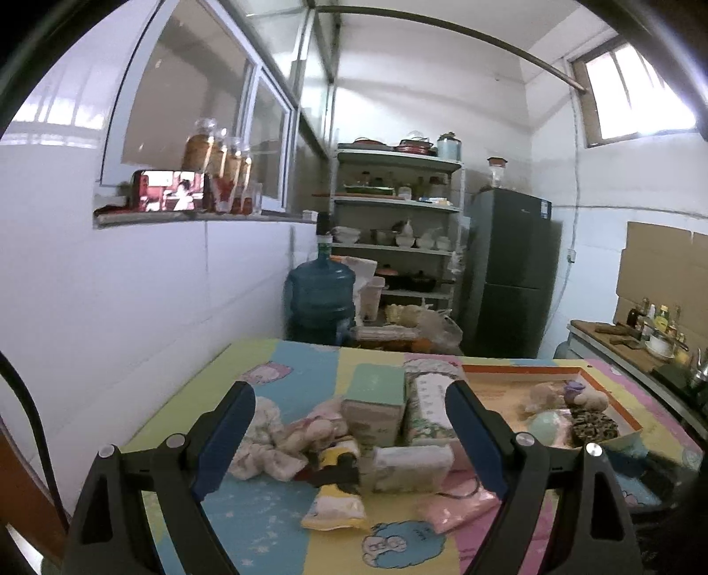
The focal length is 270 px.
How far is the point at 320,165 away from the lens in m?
2.085

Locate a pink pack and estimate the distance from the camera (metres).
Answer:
[458, 508], 0.197 metres

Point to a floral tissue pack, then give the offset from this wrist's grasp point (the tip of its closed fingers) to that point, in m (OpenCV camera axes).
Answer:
(427, 408), offset (0.083, 0.076, 0.147)

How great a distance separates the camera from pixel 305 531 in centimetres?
17.6

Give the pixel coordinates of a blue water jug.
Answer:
(319, 301)

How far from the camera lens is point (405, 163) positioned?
6.408ft

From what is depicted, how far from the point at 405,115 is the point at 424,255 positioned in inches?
52.07

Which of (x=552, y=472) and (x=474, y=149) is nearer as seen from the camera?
(x=552, y=472)

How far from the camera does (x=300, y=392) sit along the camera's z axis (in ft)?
1.294

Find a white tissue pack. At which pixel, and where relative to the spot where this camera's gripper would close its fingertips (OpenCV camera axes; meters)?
(409, 462), offset (0.051, 0.102, 0.079)

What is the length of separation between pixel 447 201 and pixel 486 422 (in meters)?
2.146

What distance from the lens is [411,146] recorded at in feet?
5.884

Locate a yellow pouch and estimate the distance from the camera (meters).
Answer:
(334, 513), 0.180 meters

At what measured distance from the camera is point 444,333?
3.722 feet

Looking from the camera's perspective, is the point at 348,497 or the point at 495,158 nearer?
the point at 348,497

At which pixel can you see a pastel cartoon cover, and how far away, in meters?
(288, 521), 0.184 meters

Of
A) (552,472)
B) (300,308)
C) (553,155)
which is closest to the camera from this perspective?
(552,472)

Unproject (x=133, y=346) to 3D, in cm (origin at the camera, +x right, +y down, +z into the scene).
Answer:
(-28.6, 5.0, 26.7)

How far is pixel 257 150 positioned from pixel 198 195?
616mm

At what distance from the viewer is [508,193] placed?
1.579 m

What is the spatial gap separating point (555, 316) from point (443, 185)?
57.52 inches

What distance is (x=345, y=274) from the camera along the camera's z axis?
105.9cm

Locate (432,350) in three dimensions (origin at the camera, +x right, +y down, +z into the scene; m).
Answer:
(0.350, 0.183, 1.131)
